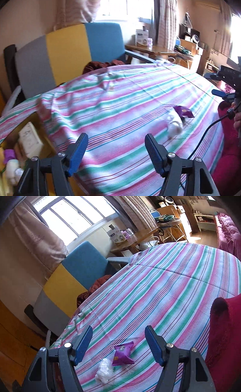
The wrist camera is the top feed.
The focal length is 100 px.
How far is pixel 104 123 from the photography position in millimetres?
257

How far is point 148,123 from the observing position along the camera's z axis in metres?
0.26

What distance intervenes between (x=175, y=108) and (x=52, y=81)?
940mm

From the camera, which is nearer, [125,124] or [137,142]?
[137,142]

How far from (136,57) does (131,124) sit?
31.14 inches

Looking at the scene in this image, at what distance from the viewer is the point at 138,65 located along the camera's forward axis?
1.918 feet

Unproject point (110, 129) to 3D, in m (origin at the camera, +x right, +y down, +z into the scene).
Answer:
(-0.026, 0.078, 0.242)

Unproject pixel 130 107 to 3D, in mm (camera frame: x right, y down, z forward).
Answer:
(31, 30, 310)

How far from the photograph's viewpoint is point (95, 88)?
15.31 inches

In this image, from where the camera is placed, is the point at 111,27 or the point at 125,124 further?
the point at 111,27

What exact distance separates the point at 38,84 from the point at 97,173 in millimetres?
939

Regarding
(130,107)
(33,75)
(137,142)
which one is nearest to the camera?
(137,142)

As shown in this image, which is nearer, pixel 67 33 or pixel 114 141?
pixel 114 141

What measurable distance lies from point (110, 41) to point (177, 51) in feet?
4.17

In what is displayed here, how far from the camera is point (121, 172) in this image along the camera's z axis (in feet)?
0.50

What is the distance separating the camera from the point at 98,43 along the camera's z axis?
834 mm

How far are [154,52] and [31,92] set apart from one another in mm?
1276

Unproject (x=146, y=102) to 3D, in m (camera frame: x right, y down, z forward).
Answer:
(0.089, 0.014, 0.333)

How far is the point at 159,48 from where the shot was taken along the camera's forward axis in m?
1.23

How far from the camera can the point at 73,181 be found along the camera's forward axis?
0.432 feet

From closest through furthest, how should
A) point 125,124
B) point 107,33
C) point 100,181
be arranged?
point 100,181 < point 125,124 < point 107,33

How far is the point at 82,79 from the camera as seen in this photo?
1.357 feet

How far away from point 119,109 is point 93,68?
448 mm
